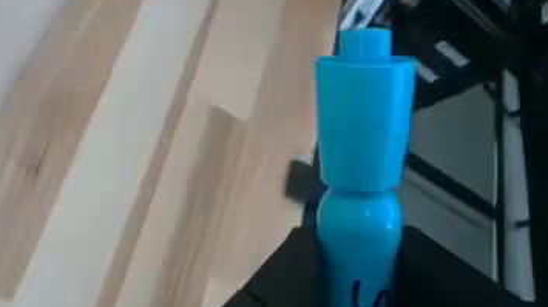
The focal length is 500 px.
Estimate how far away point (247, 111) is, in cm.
32.2
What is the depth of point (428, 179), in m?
1.775
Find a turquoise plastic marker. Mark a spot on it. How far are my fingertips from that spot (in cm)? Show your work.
Where the fingertips would meet: pixel (359, 252), depth ≈ 11.0 cm
Turquoise plastic marker: pixel (363, 76), depth ≈ 8.6 cm
Forward = object depth − fingertip depth = 8.6 − 11.0 = -2.4 cm
Right of the fingertips ≈ -0.2 cm
Down from the fingertips ≈ -3.4 cm
Distance = √(forward² + right² + down²) = √((-2.4)² + (-0.2)² + (-3.4)²) = 4.2 cm
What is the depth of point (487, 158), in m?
2.067
